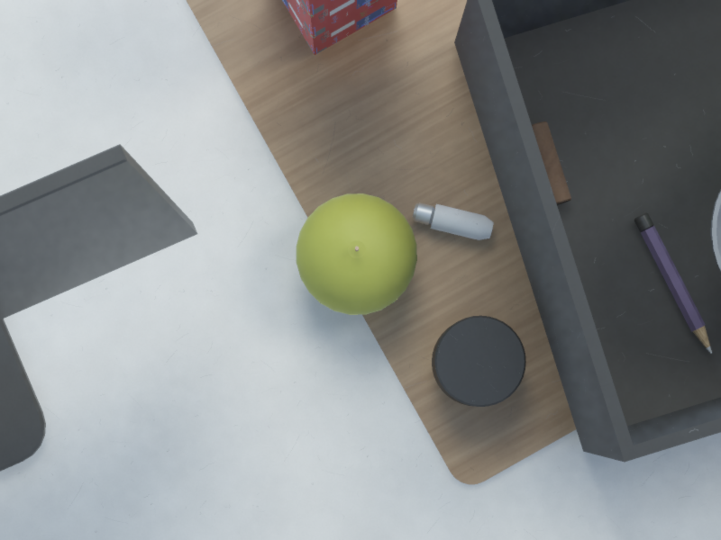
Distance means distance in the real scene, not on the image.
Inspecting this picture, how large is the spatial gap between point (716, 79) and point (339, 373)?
335mm

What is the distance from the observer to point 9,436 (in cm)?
112.0

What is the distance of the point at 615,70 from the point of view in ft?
3.760

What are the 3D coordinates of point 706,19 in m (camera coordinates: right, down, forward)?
(0.243, -0.177, 1.149)

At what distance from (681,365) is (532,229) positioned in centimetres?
16.8

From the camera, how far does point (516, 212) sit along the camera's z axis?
109.5 cm

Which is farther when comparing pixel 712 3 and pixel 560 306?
pixel 712 3

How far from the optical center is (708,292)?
1135 mm

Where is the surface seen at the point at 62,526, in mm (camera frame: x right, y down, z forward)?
(-205, 177, 1126)

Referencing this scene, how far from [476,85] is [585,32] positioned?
0.101 m

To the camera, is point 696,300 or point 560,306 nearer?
point 560,306

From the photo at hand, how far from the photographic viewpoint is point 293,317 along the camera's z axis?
113.7 cm

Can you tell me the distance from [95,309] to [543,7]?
1.216 feet

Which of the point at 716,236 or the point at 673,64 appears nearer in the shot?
the point at 716,236

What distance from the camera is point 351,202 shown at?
1.078 meters

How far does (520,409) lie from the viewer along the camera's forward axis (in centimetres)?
113.1

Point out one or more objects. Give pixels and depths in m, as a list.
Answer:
- pencil (672,278): 1.125 m
- cylinder (479,361): 1.088 m

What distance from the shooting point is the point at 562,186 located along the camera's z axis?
112.3cm
